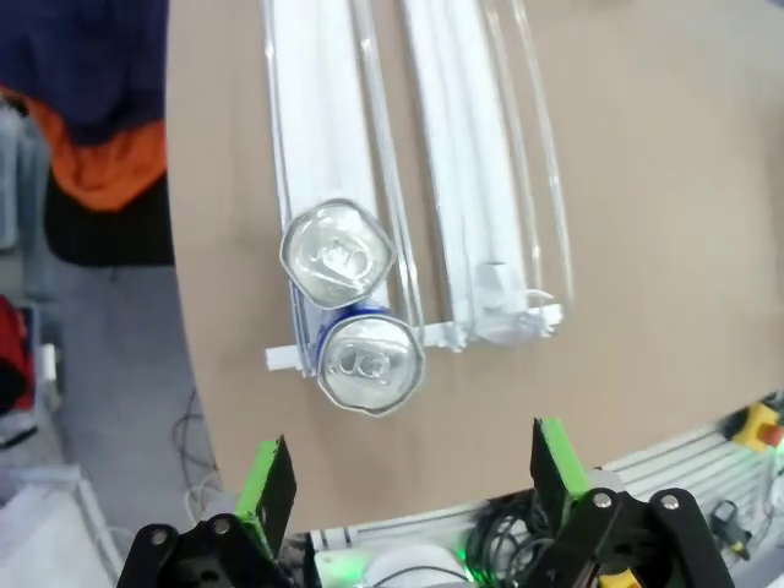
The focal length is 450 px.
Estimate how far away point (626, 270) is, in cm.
38.4
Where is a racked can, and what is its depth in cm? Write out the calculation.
Location: (336, 248)
Edges: (298, 215), (373, 290)
Span in pixels = sqrt((373 - 298)^2 + (290 - 215)^2) = 106 px
Actual span: about 5.0 cm
Depth = focal length * actual span / span in pixels = 450 * 5.0 / 106 = 21.2 cm
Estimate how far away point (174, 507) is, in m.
1.220
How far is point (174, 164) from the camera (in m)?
0.321
